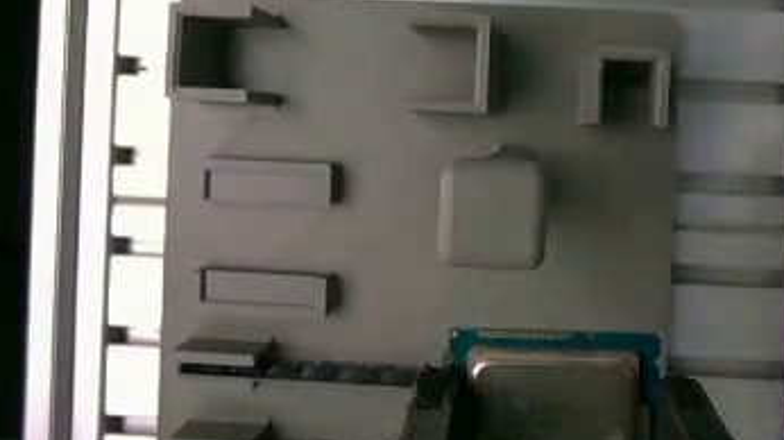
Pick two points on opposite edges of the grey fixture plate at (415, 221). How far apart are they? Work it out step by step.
True span: about 21.9 cm
Edges: (163, 231), (673, 245)
Span in pixels = sqrt((673 - 163)^2 + (245 - 231)^2) = 510 px
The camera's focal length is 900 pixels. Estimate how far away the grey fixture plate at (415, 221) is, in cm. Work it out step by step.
Distance from the camera = focal length * true span / span in pixels = 900 * 21.9 / 510 = 38.6 cm
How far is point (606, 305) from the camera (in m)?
0.382
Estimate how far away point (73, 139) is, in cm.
39.8
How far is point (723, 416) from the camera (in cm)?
38.6
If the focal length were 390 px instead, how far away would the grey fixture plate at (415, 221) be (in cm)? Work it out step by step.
Distance from the camera = focal length * true span / span in pixels = 390 * 21.9 / 510 = 16.7 cm
